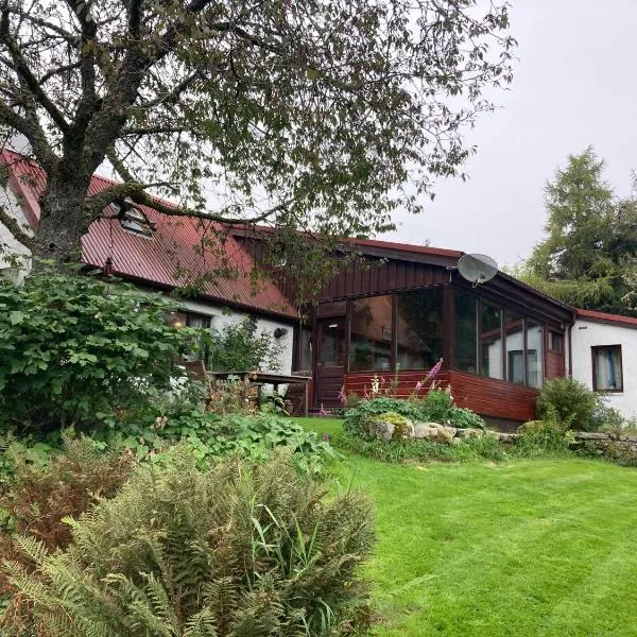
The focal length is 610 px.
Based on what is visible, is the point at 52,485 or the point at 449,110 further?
the point at 449,110

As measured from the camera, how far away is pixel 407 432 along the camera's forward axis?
8.23 m

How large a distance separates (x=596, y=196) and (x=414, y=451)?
26217 millimetres

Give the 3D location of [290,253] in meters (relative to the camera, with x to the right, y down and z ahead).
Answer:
(-0.42, -0.98, 9.16)

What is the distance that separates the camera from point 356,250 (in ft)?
31.9

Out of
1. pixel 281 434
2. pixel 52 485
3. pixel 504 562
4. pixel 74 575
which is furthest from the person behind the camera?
pixel 281 434

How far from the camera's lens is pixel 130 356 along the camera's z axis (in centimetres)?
470

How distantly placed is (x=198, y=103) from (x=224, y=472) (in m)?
6.43

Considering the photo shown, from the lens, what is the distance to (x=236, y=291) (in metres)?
15.6

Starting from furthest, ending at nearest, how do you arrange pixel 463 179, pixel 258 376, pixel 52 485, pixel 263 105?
pixel 258 376
pixel 463 179
pixel 263 105
pixel 52 485

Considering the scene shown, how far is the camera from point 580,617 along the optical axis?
3.35 metres

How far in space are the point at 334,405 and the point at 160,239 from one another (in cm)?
580

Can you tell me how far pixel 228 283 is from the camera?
52.0ft

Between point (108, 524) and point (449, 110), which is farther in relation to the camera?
point (449, 110)

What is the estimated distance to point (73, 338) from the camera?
462 centimetres

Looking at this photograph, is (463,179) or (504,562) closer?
(504,562)

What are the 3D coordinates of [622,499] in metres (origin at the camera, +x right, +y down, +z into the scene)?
(3.33, 1.98, 6.68)

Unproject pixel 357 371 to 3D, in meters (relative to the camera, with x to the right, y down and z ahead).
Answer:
(0.91, 1.23, 14.30)

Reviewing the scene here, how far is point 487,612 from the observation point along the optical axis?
336 cm

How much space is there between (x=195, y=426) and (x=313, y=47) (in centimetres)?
430

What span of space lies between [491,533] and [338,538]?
2940mm

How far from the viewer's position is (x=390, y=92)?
295 inches

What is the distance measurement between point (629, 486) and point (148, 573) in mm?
7242
